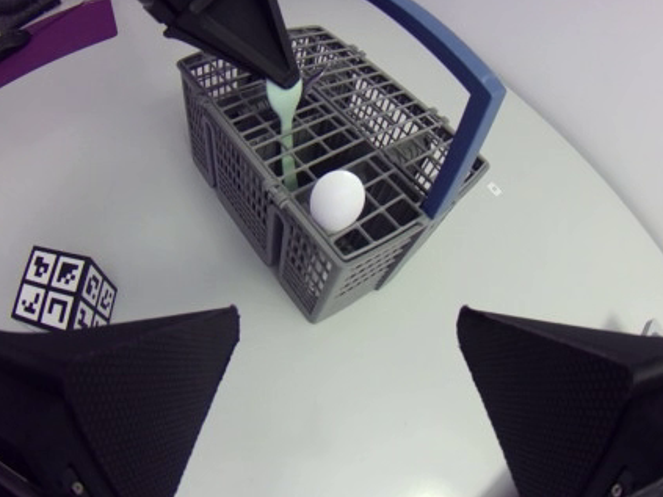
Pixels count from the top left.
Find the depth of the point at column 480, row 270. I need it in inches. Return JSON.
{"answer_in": 13.4}

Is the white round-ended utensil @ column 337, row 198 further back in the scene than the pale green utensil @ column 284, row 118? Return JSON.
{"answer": false}

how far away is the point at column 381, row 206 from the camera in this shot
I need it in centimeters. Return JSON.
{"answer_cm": 21.7}

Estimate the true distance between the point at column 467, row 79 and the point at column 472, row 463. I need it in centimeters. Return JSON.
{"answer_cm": 28.5}

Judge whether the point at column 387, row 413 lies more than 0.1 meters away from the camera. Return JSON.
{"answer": true}

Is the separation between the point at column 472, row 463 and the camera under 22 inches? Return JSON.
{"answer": true}

